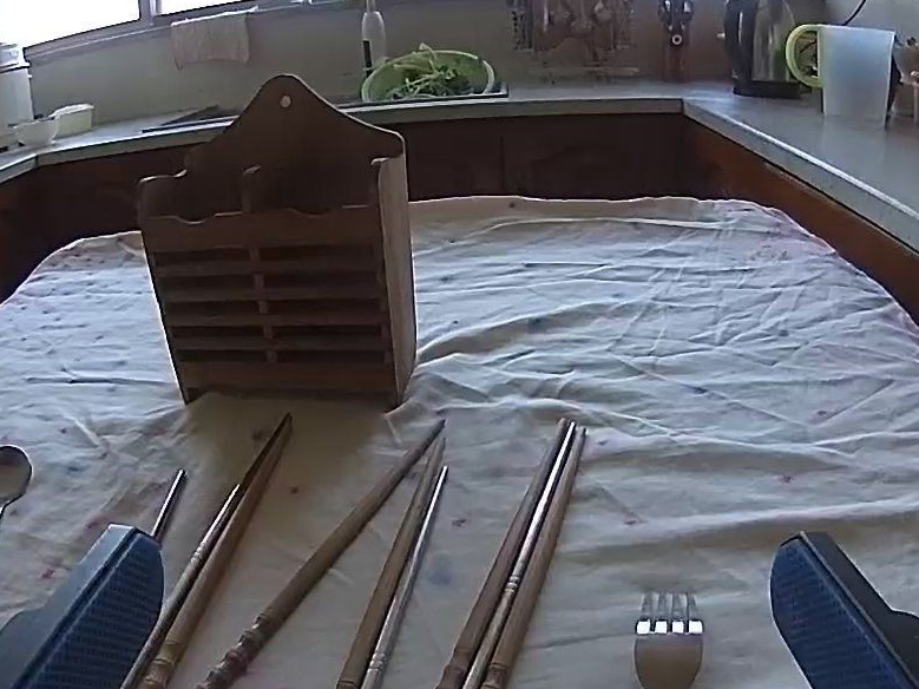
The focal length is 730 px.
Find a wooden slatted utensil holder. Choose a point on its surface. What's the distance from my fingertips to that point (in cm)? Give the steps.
Where the fingertips would meet: pixel (471, 521), depth: about 12.9 cm
Wooden slatted utensil holder: pixel (286, 280), depth: about 39.0 cm
Ahead = object depth - fingertip depth = 39.0 - 12.9 = 26.1 cm
Right of the fingertips: about -9.9 cm
Down from the fingertips: about -5.9 cm
Total distance = sqrt(ahead^2 + right^2 + down^2) = sqrt(26.1^2 + (-9.9)^2 + (-5.9)^2) = 28.5 cm
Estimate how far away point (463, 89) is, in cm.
156.9
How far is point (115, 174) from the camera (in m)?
1.441
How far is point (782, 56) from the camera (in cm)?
132.1
